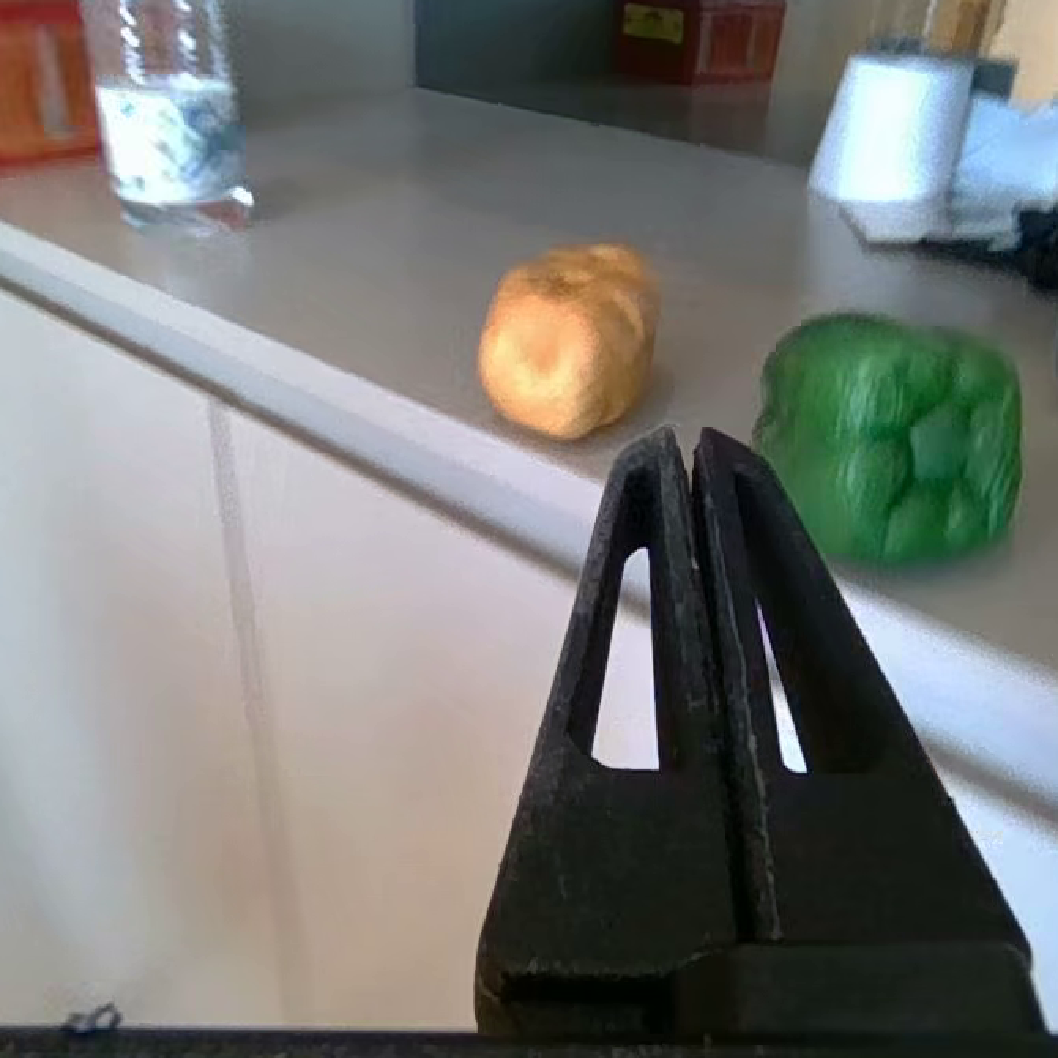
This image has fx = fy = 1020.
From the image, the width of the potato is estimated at 6.4 cm.
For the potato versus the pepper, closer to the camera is the pepper.
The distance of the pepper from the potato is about 12.3 cm.
